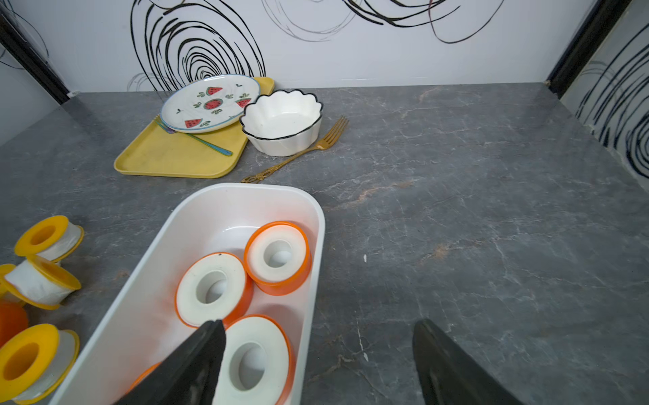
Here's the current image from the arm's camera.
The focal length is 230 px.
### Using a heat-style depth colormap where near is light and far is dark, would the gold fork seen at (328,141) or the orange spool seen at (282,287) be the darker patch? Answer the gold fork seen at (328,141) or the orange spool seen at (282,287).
the gold fork

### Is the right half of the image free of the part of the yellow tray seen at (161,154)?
yes

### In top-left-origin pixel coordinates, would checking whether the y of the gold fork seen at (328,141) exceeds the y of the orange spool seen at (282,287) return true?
no

